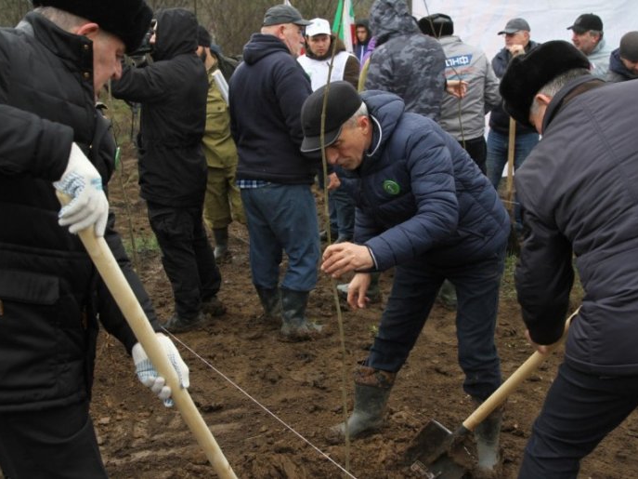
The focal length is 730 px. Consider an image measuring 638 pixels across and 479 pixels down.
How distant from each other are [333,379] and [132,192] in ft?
18.2

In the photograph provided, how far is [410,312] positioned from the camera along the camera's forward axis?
362 cm

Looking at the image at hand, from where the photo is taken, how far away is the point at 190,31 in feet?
16.4

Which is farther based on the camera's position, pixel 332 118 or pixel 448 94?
pixel 448 94

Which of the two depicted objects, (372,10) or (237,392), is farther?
(372,10)

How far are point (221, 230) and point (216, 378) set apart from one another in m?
2.38

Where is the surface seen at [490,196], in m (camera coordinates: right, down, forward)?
(0.81, -0.20, 3.43)

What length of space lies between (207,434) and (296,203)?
2.74 metres

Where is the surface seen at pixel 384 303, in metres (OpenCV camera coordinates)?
(0.53, 0.51, 5.88)

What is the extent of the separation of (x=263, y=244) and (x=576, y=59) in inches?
121

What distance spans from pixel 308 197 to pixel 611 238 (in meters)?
3.01

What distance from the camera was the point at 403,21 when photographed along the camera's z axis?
5.60 m

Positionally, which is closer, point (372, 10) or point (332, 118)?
point (332, 118)

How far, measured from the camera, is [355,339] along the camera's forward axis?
17.1 feet

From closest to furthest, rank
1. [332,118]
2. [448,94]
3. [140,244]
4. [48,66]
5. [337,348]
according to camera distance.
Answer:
[48,66]
[332,118]
[337,348]
[448,94]
[140,244]

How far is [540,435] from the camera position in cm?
256

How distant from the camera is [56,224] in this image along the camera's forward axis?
207 cm

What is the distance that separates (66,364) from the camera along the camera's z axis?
216cm

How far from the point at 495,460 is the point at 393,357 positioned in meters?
0.70

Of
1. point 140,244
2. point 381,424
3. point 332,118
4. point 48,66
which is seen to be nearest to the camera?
point 48,66

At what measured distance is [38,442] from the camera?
214 centimetres

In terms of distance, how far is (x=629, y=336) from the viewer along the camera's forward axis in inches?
86.8

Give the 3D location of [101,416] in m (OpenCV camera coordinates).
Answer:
(-1.24, 1.00, 4.20)
